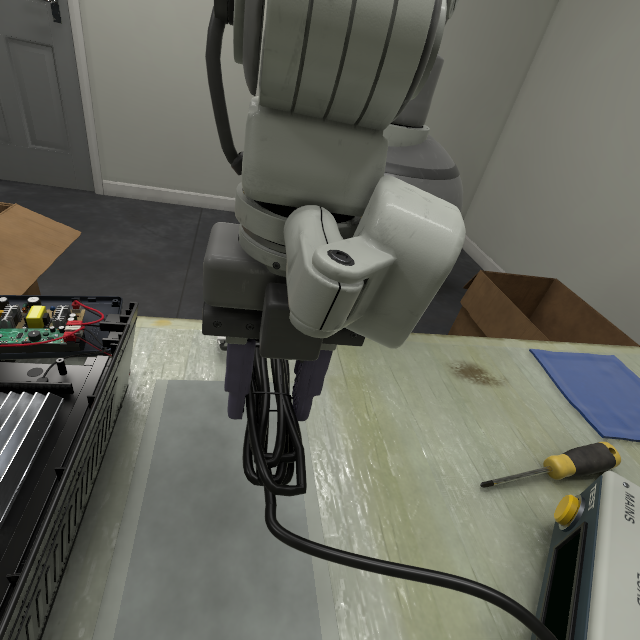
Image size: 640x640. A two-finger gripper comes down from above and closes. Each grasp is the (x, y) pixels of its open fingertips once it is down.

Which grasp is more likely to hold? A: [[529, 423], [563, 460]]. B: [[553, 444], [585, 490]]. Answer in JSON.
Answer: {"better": "B", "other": "finger_hits_object"}

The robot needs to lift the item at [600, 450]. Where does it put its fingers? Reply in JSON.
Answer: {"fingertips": [[533, 455], [561, 490]]}

